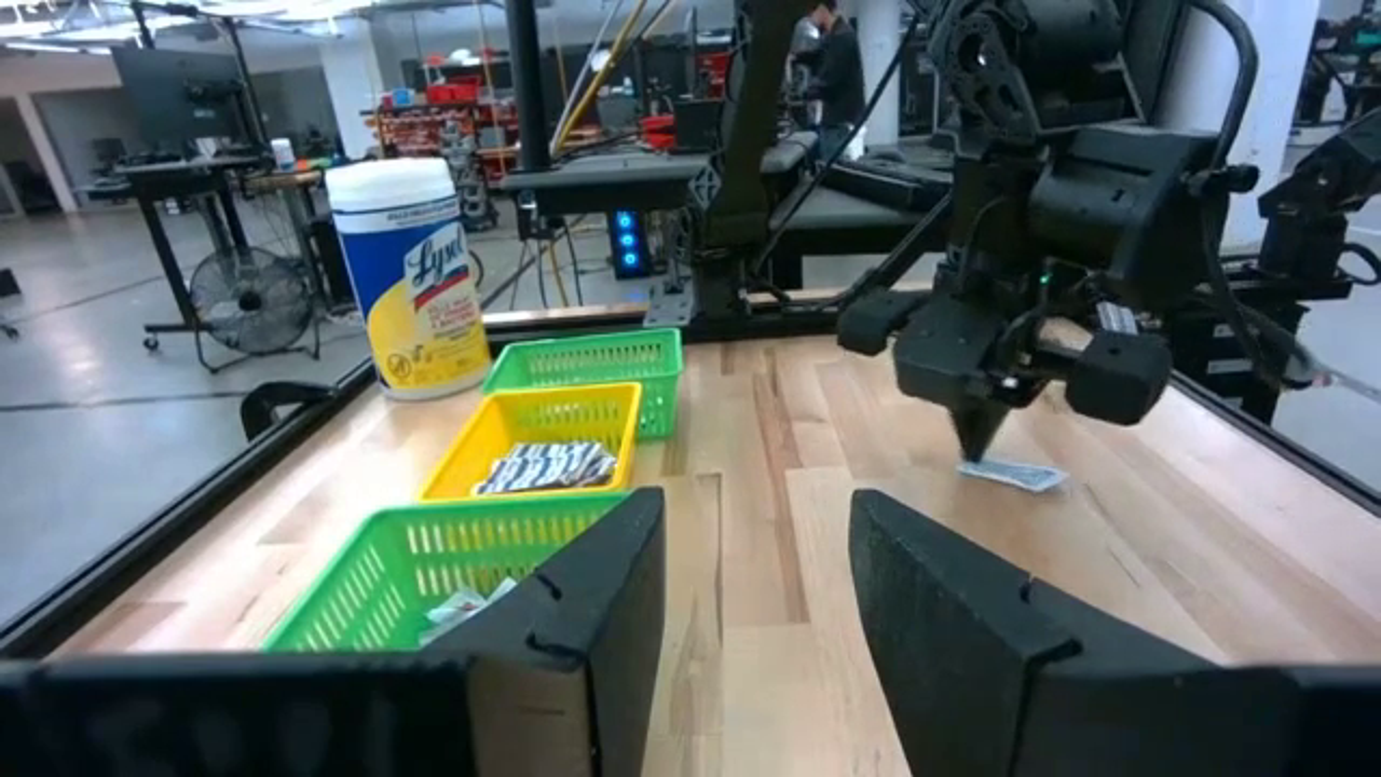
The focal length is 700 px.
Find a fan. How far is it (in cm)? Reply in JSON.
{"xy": [251, 288], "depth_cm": 343.3}
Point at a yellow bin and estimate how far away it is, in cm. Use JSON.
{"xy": [583, 413], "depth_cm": 56.7}
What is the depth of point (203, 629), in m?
0.405
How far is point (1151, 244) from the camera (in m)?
0.311
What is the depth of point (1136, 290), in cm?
31.9
